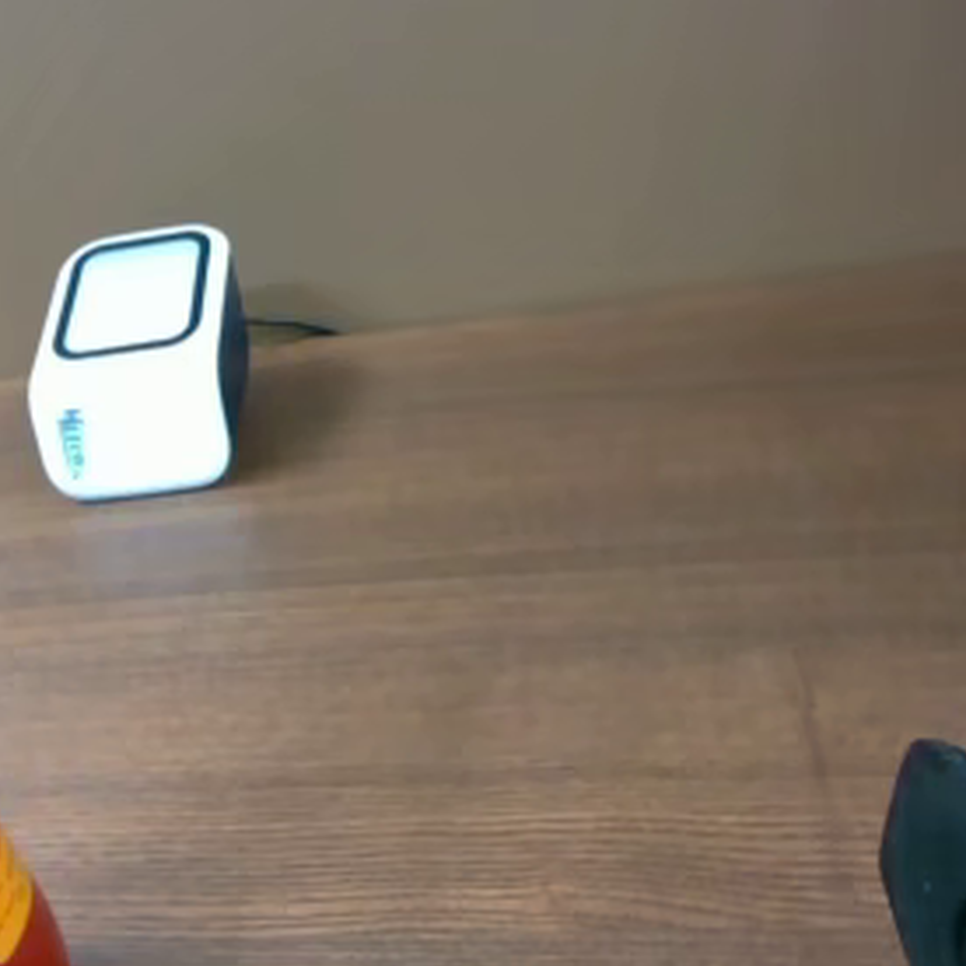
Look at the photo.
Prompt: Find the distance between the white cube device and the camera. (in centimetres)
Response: 50.5

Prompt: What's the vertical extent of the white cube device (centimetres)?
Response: 8.4

